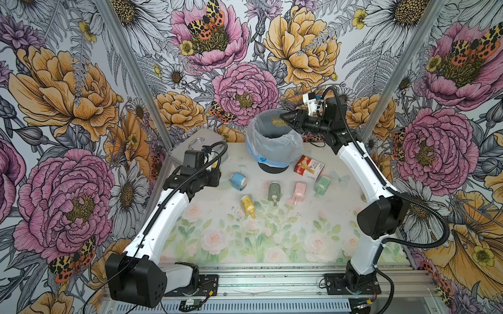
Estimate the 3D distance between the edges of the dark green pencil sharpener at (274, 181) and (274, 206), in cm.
11.6
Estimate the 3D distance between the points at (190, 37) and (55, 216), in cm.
77.6
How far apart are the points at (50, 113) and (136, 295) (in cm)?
53.7
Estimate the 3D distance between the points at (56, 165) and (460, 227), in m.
1.27
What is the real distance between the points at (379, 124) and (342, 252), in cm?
71.5
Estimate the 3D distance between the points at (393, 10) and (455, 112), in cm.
44.9
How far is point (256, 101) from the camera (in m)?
1.05
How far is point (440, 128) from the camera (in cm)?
72.9
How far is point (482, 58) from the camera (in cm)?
59.5
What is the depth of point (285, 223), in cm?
91.6
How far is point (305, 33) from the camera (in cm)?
81.6
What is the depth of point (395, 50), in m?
0.87
